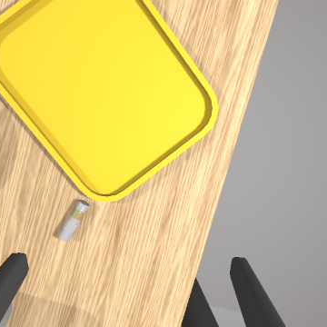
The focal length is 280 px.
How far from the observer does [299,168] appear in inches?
50.50

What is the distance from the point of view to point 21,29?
305mm

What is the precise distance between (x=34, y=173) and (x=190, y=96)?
0.681ft

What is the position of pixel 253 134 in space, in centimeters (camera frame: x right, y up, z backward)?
(39.8, 13.0, -124.2)

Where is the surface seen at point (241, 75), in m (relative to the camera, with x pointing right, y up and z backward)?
(0.094, 0.107, -0.342)

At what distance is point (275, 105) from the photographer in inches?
48.84

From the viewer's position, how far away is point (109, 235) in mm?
342

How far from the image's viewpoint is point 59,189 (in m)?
0.329

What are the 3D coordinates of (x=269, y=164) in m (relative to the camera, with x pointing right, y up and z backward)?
(0.473, -0.002, -1.264)

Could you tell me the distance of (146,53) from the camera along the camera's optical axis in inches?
12.73

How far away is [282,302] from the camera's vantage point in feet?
4.391

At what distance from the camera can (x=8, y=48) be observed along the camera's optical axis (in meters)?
0.305

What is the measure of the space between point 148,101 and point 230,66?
10.9cm

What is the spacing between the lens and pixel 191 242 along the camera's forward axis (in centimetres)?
35.6
